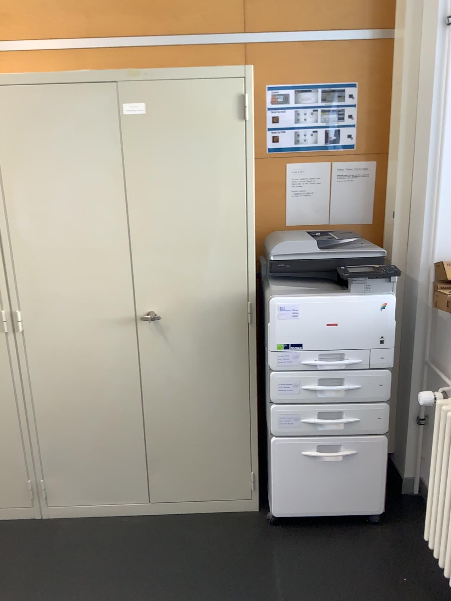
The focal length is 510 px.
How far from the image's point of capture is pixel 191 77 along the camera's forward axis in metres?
1.86

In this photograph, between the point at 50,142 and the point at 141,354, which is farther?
the point at 141,354

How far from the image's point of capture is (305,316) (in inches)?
77.0

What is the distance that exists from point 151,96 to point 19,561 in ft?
6.29

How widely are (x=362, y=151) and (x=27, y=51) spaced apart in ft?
5.30

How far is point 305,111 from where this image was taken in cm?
236

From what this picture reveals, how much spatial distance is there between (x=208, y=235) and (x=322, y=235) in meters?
0.56

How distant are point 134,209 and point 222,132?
0.45 m

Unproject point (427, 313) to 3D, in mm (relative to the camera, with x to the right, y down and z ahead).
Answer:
(871, 57, 2192)

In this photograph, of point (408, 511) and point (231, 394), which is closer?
point (231, 394)

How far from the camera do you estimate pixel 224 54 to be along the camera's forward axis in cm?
229

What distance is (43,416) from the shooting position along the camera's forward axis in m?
2.21

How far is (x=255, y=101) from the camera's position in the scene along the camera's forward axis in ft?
7.72

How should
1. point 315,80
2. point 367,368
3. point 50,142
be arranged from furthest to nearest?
point 315,80 > point 367,368 > point 50,142

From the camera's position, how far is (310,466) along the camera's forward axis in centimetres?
214

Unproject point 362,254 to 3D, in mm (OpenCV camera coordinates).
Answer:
(555, -187, 2047)

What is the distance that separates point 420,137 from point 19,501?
2376 mm

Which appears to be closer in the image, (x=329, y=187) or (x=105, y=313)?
(x=105, y=313)

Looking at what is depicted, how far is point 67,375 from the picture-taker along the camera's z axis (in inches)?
84.9

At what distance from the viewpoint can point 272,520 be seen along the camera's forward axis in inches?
89.0

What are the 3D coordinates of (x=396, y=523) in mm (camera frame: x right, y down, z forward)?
(758, 989, 2261)

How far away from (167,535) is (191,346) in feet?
2.74

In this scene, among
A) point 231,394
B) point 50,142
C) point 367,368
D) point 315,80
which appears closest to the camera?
point 50,142
